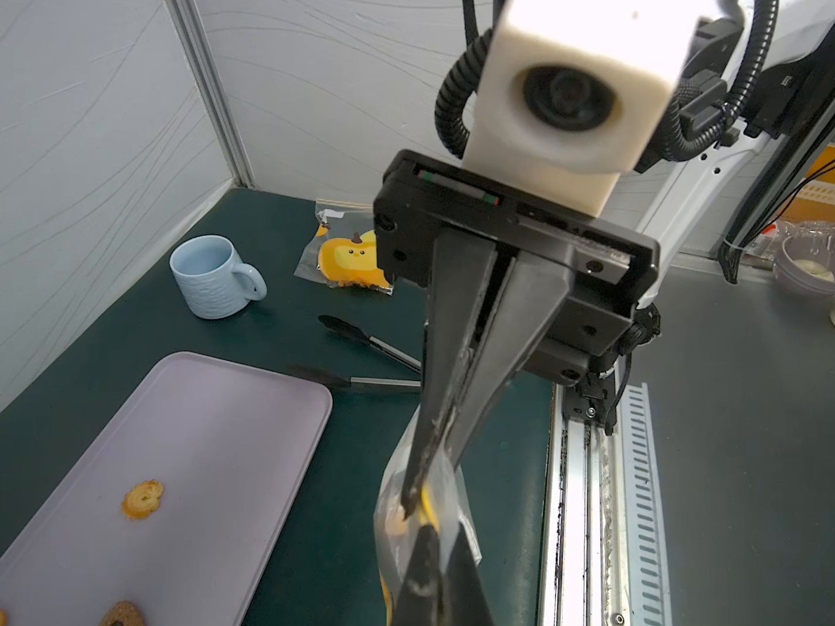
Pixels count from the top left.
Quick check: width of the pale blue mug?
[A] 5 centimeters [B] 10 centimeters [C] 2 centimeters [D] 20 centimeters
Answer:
B
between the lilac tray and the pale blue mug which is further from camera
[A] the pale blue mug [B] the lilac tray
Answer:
A
